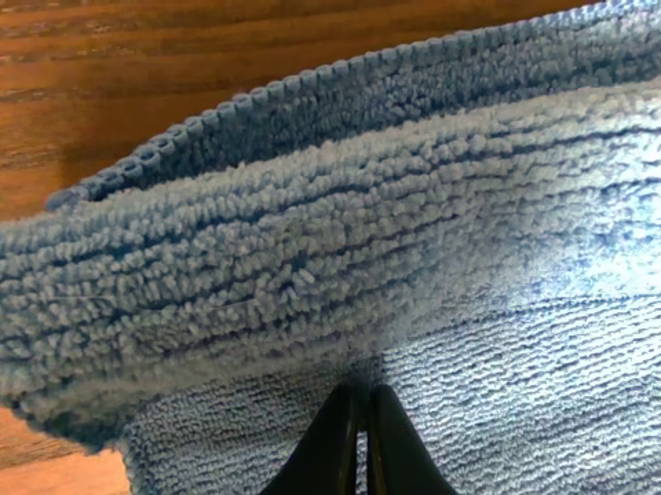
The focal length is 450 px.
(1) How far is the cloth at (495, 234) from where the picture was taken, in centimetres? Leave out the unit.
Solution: 7.5
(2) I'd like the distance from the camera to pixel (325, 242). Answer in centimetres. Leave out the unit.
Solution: 6.7
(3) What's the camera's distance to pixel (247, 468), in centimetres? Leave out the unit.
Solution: 9.5
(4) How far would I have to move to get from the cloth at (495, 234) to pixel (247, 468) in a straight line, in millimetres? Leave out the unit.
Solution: 69
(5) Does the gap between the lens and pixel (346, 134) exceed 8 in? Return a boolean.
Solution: false
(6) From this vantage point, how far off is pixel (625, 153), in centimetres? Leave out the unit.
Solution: 7.2
